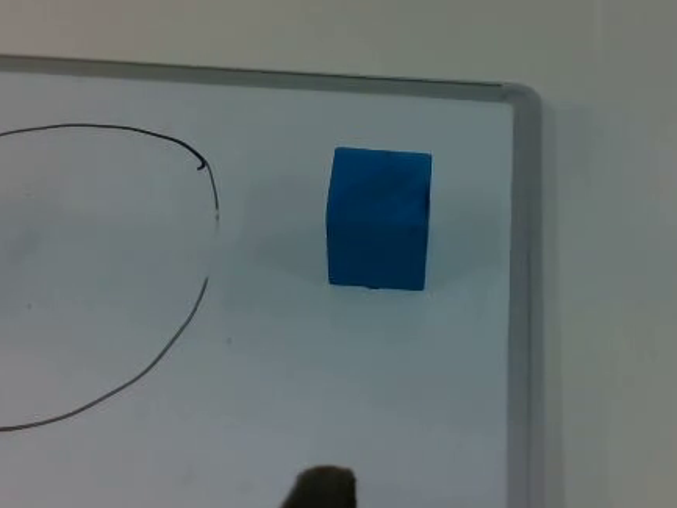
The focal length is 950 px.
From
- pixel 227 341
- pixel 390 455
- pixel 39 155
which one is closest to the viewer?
pixel 390 455

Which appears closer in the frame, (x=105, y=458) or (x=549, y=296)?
(x=105, y=458)

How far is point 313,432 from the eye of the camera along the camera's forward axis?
0.422m

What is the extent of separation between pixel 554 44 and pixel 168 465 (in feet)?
1.216

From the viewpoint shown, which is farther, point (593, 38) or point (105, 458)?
point (593, 38)

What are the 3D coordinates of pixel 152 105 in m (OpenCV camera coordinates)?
(-0.110, -0.089, 0.580)

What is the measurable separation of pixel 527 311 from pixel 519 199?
79mm

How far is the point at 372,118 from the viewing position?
0.568 meters

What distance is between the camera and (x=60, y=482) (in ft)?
1.355

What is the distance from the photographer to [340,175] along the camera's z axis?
0.462 metres

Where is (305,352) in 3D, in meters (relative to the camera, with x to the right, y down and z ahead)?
(-0.016, 0.047, 0.453)

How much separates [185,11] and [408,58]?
0.516ft

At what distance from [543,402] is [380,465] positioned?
81 mm

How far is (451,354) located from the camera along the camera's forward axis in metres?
0.448

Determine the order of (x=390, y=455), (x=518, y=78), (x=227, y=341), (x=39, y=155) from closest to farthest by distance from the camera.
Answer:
(x=390, y=455)
(x=227, y=341)
(x=39, y=155)
(x=518, y=78)

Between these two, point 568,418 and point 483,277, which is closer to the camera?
point 568,418

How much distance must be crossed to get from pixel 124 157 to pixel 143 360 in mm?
145

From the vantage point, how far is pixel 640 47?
0.611m

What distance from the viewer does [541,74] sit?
0.595m

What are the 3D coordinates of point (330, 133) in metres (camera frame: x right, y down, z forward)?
(-0.004, -0.070, 0.559)

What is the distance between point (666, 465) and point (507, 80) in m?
0.276

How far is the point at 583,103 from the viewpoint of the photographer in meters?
0.574

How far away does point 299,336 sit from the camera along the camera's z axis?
1.506 ft
